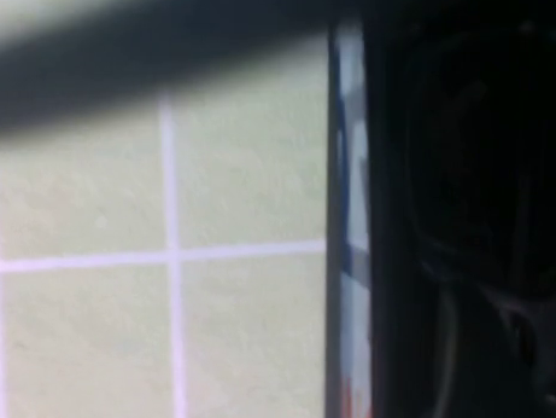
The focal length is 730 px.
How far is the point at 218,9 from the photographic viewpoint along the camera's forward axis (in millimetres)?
172

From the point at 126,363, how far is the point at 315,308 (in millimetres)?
46

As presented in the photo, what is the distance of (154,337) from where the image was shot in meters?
0.172

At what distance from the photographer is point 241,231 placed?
0.173 m

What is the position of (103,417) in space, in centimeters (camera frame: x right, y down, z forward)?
(-4.0, 4.8, 17.2)

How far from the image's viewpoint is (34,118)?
0.170 metres

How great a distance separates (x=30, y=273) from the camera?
170 mm

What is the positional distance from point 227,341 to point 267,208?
0.033 meters

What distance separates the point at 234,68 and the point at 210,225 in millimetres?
37

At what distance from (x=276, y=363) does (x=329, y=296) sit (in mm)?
20

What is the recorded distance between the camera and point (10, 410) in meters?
0.170

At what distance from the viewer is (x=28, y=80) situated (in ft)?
0.557

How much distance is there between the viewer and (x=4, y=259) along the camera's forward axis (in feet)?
0.558

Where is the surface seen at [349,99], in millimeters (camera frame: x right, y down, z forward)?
(17, -26, 172)
